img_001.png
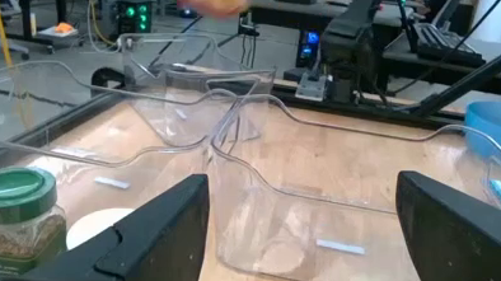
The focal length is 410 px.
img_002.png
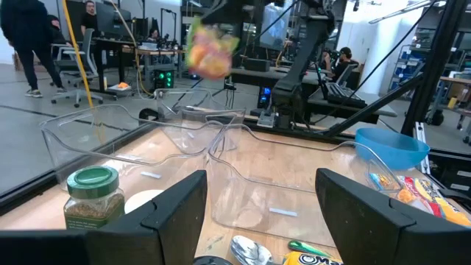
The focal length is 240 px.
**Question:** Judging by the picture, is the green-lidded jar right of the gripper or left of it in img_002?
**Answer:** Left

